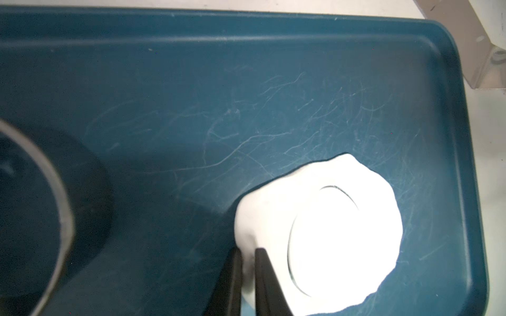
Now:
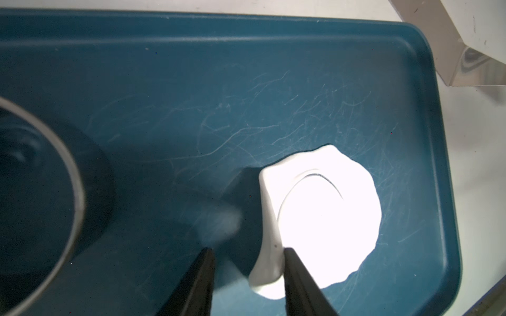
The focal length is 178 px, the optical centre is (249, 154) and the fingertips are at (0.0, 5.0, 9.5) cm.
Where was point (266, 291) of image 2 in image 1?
out of view
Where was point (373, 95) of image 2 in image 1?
[394, 99]
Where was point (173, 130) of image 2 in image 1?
[177, 138]
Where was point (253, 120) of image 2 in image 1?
[264, 127]
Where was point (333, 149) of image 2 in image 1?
[350, 158]
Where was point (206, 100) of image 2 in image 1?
[213, 105]
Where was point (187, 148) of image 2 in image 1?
[192, 158]
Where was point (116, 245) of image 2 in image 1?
[114, 264]
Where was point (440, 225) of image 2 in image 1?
[464, 241]
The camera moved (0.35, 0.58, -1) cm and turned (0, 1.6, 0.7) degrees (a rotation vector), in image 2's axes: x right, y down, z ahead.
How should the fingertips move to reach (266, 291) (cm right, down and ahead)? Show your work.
Match in image 1: out of view, so can't triangulate
Depth by eye ~ 11.2 cm
Right of the camera ~ 1.0 cm
Down from the camera ~ 8.1 cm
From the fingertips = (right, down, depth) - fingertips = (1.0, 8.1, 11.2) - (0.0, 5.0, 9.5) = (1.0, 3.1, 1.7) cm
If I closed now, would that point be between the fingertips? no
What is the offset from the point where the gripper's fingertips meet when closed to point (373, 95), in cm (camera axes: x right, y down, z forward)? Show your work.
Match in image 1: (394, 99)
Lens distortion: small
With the camera's turn undone = (394, 99) rotated by (0, -1.6, -0.7) degrees = (385, 99)
Shift in x = 385 - 373 = 12 px
Pixels from centre = 385 - 249 = 136 px
Depth = (focal length * move right - pixels from centre * move ahead) / shift = (178 * 0.35 - 136 * (-1)) / 12 = (62.3 - (-136)) / 12 = 198.3 / 12 = 16.5 cm
Right of the camera ~ 11.5 cm
Down from the camera ~ -5.1 cm
From the fingertips = (right, down, depth) - fingertips = (11.5, -5.1, 16.5) - (0.0, 5.0, 9.5) = (11.5, -10.1, 7.0) cm
If I closed now, would that point be between the fingertips? no
